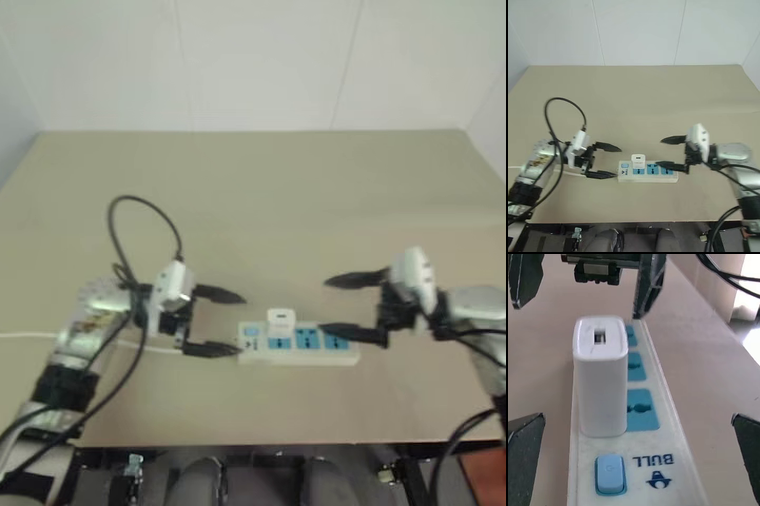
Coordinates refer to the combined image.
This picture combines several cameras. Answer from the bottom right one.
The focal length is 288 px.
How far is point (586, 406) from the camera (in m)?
0.13
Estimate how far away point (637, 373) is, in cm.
17.7
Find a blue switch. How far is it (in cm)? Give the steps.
Position in the image: (609, 473)
Opposite edges: (595, 475), (624, 475)
Size in pixels = 624 - 595 = 29 px
Actual size ≈ 1.2 cm
Distance = focal length · actual size / size in pixels = 288 · 1.2 / 29 = 11.9 cm
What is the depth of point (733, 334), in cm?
27.8
